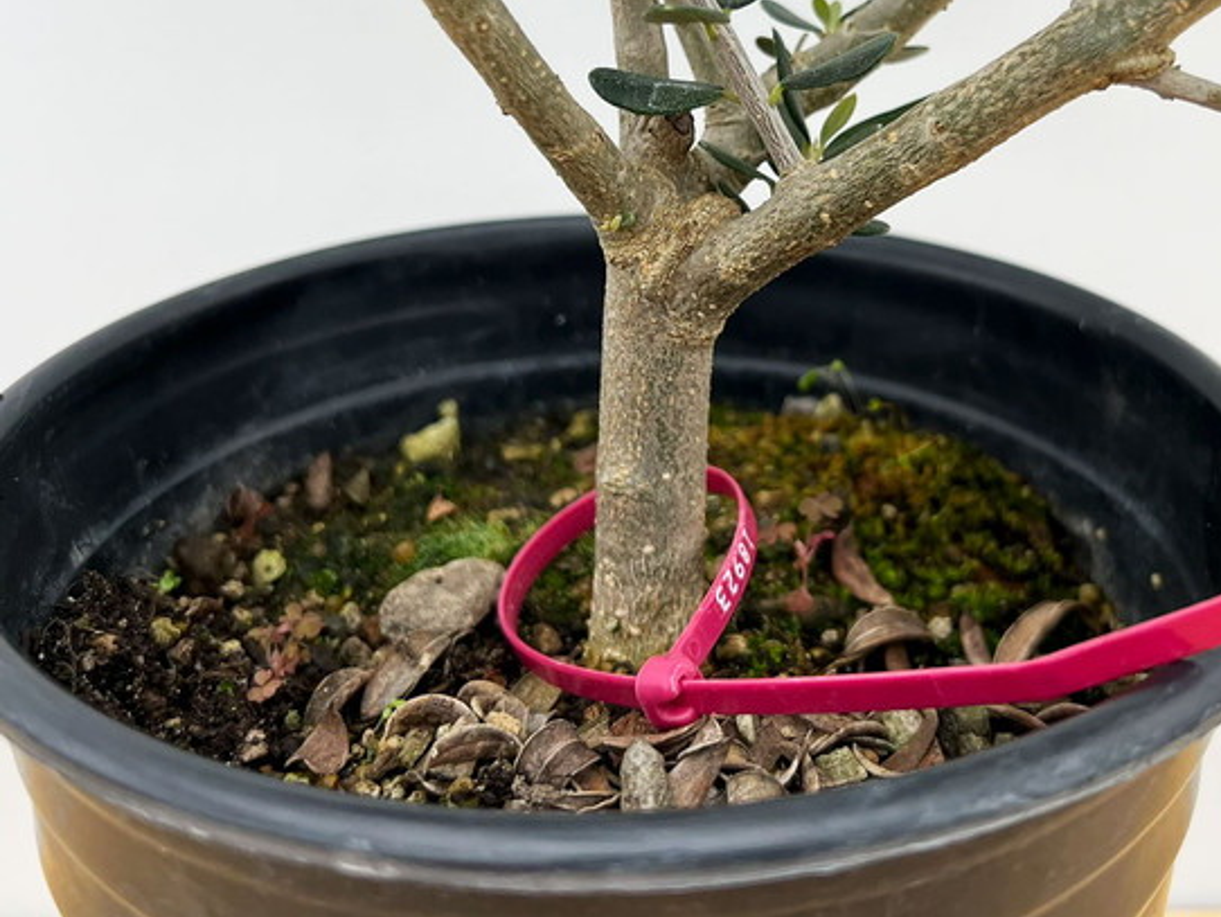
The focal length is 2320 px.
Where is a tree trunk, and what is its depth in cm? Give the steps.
Pixel: (647, 474)
Endpoints: (638, 271), (638, 663)
Size in pixels = 663 - 271 = 392 px
True size ~ 6.7 cm
Depth = focal length * true size / size in pixels = 2320 * 6.7 / 392 = 39.7 cm
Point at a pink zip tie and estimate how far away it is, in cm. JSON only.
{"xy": [857, 690], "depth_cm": 35.2}
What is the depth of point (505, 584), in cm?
40.9
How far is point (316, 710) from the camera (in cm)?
39.4
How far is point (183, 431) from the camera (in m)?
0.436
